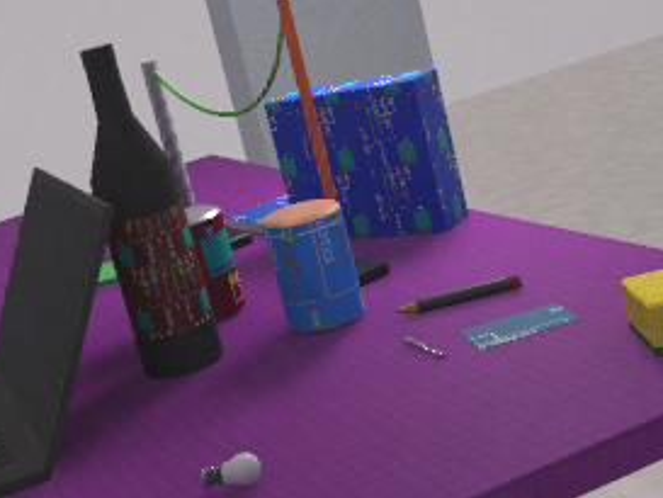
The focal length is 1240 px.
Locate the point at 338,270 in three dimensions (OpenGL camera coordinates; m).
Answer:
(0.006, -0.020, -1.124)

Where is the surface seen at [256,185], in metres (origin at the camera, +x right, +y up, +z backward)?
(-0.116, 0.097, -1.889)

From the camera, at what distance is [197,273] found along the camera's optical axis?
1114mm

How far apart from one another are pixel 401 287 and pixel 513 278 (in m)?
0.131

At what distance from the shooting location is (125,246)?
1.082m

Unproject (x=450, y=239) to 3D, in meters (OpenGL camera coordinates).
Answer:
(0.127, 0.011, -1.340)

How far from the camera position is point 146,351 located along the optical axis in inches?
43.83

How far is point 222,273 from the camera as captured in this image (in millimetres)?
1234

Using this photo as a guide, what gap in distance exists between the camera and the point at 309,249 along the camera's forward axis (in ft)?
3.644

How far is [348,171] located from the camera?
140.7 centimetres

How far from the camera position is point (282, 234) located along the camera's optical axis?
1111 mm

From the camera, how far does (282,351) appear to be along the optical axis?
3.654 feet

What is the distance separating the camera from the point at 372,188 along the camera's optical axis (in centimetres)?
139.9
